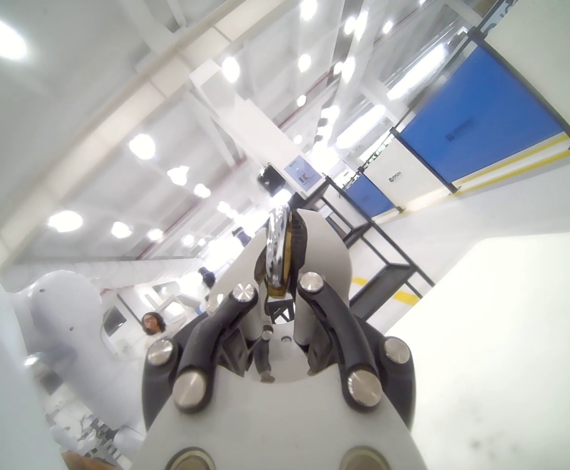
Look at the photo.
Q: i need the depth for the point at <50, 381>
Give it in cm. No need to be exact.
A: It's about 344 cm away.
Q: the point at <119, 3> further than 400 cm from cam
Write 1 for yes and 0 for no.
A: 0
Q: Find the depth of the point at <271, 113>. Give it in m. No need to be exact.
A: Its depth is about 4.97 m.
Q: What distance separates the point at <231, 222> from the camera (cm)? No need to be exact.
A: The camera is 617 cm from the point at <231, 222>.
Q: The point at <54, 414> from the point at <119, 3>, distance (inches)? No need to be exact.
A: Just about 223 in.
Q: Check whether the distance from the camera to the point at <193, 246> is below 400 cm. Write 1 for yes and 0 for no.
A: 0
